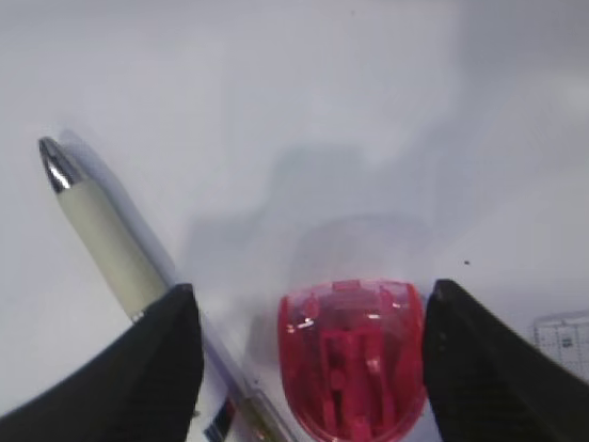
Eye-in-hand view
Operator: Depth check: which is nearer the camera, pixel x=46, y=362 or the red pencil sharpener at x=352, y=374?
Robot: the red pencil sharpener at x=352, y=374
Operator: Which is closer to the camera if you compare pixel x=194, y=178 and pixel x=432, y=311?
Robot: pixel x=432, y=311
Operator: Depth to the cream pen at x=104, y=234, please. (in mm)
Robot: ~142 millimeters
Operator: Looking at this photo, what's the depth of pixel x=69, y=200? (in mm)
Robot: ~142 millimeters
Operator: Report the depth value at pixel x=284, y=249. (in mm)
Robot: ~148 millimeters
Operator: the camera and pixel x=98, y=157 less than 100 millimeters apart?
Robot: no
